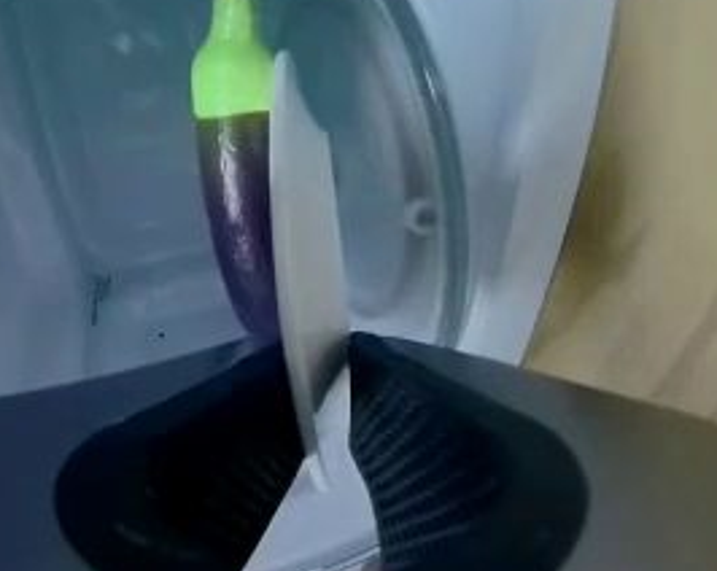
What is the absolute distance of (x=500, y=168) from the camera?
108 millimetres

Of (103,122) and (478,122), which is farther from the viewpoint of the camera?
(103,122)

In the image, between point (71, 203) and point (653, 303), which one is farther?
point (71, 203)

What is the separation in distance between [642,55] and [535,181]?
0.052 metres

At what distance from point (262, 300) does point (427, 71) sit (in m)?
0.087

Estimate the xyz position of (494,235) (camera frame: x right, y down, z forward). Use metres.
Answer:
(0.041, -0.013, 0.122)

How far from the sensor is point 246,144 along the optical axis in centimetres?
10.6

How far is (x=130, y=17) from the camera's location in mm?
204

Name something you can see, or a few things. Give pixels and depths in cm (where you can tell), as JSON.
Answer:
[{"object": "slim purple eggplant", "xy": [238, 208], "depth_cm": 11.3}, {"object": "glass turntable", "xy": [389, 119]}]

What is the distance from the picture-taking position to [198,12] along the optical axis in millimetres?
219

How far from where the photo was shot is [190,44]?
234 millimetres

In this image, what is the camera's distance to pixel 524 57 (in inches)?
3.28

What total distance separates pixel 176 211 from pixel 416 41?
27.3cm

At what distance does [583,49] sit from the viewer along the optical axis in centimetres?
8.3

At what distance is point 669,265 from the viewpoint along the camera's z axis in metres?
0.118

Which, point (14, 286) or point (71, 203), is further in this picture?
point (71, 203)

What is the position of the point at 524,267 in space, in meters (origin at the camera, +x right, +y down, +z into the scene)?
(0.053, -0.004, 0.132)
